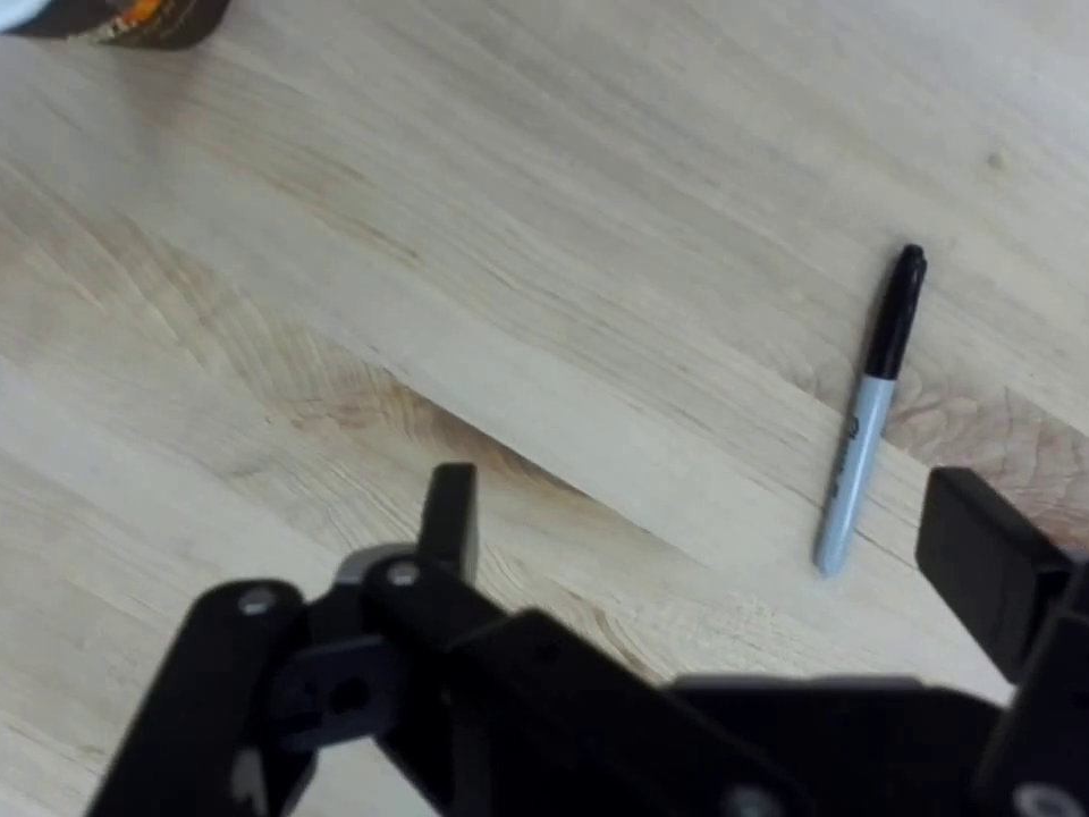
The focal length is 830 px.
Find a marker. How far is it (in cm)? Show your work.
Position in the image: (906, 279)
Opposite edges: (826, 576), (915, 245)
Size in pixels = sqrt((915 - 826)^2 + (576 - 245)^2) = 343 px
Physical size ≈ 13.6 cm
Depth = focal length * physical size / size in pixels = 830 * 13.6 / 343 = 32.9 cm
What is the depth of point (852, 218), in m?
0.32
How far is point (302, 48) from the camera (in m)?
0.33
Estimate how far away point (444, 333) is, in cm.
34.6
